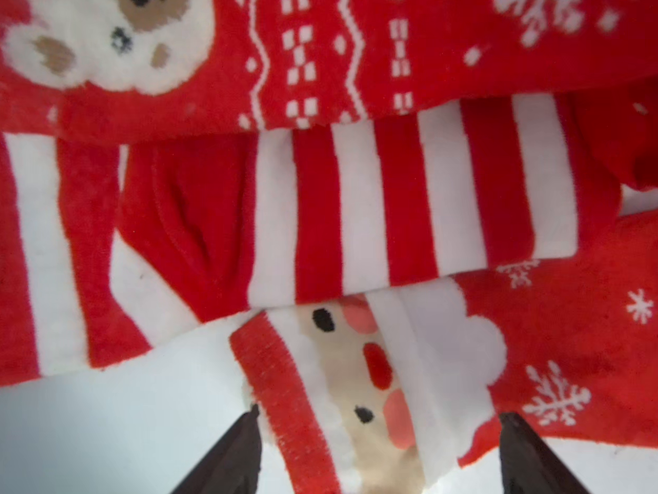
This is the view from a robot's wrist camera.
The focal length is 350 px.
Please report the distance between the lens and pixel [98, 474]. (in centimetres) 13.8
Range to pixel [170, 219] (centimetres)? 11.3
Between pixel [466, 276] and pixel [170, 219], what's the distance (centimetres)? 9.1
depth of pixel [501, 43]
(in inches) 3.0
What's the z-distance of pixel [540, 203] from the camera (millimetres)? 95
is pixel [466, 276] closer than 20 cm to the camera Yes.
